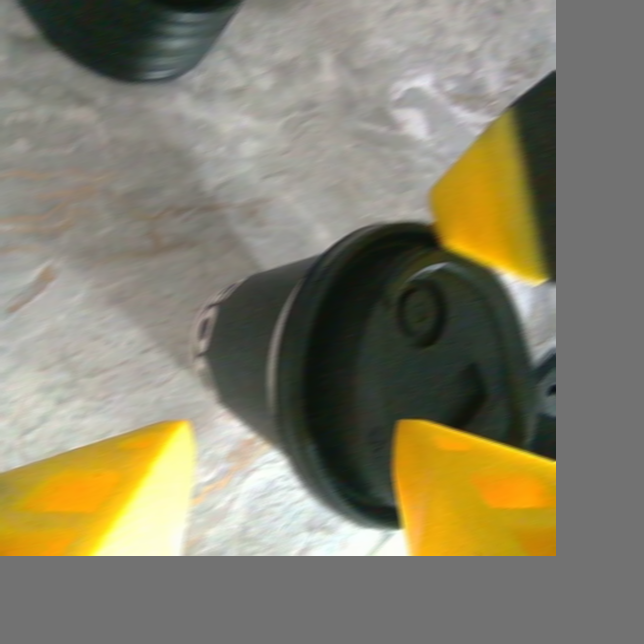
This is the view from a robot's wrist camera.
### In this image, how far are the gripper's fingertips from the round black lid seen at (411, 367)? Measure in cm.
about 4.0 centimetres

